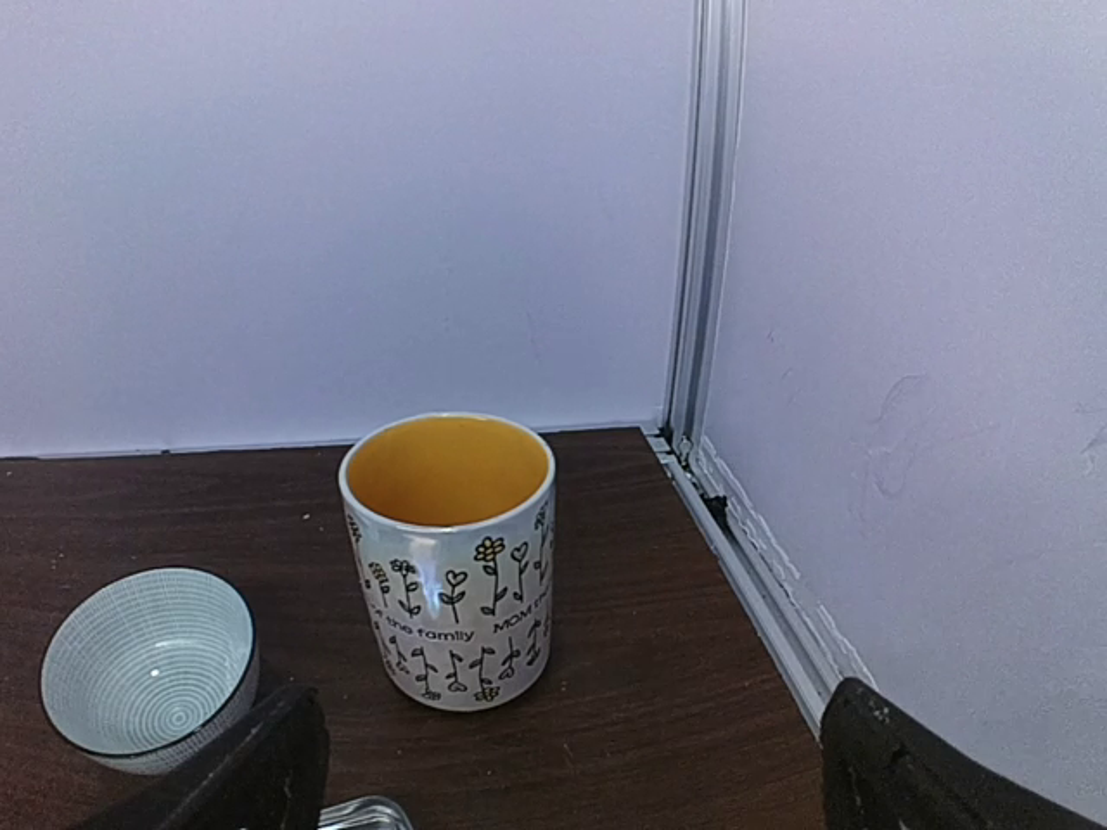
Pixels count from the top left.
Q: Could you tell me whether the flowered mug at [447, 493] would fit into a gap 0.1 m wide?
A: yes
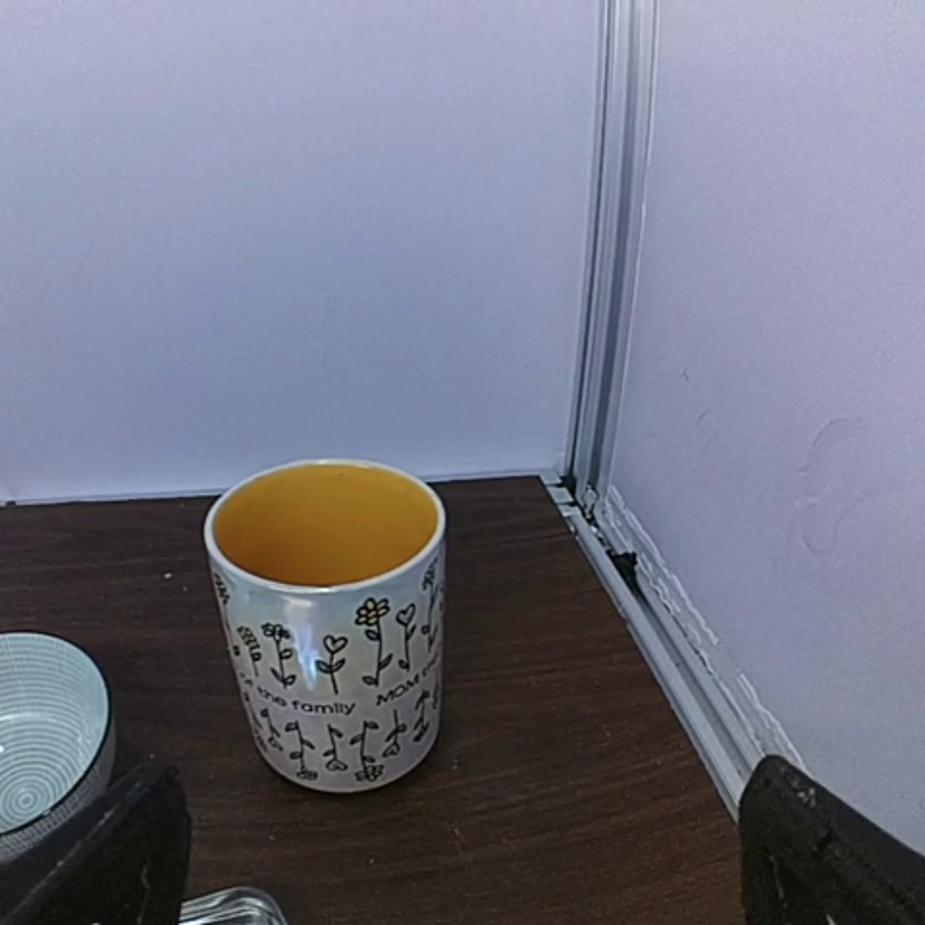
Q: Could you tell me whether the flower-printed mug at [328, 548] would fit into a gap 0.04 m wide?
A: no
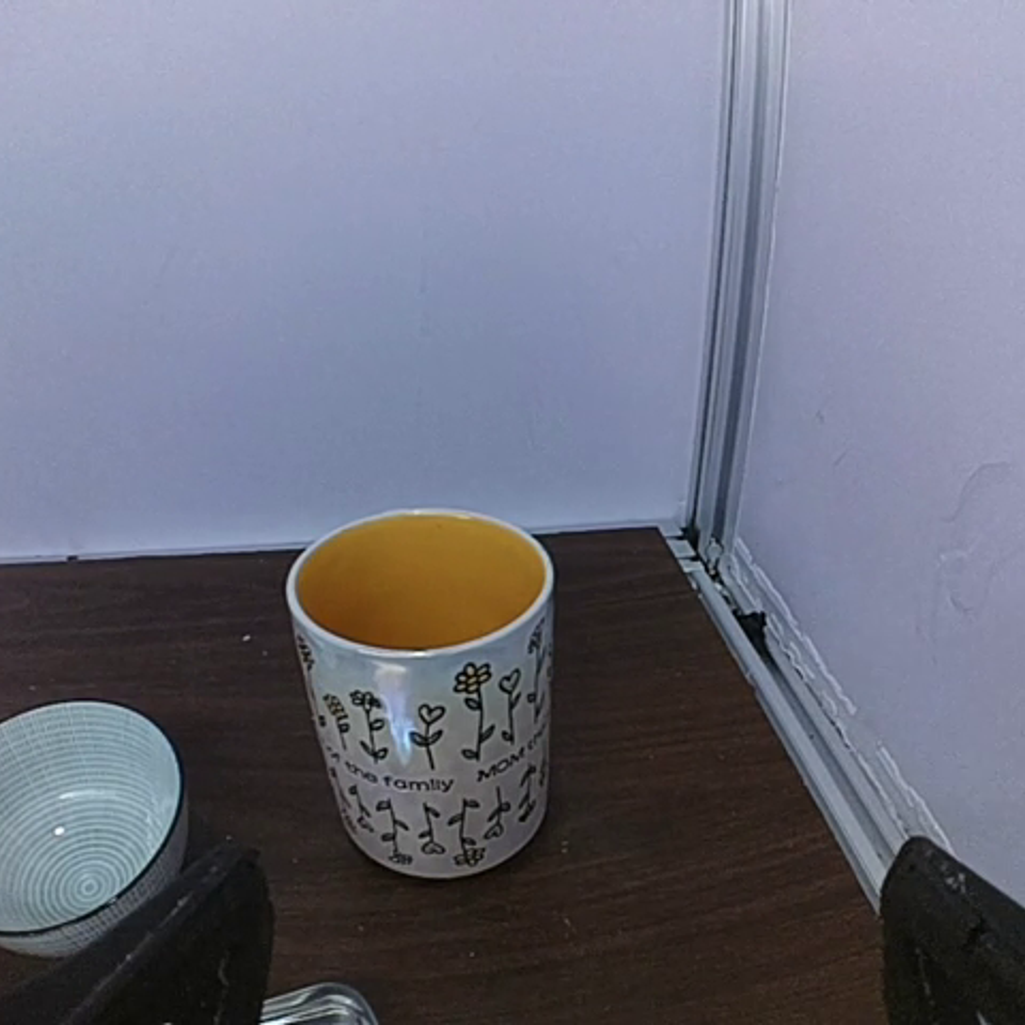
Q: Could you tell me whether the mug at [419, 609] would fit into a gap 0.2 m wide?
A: yes
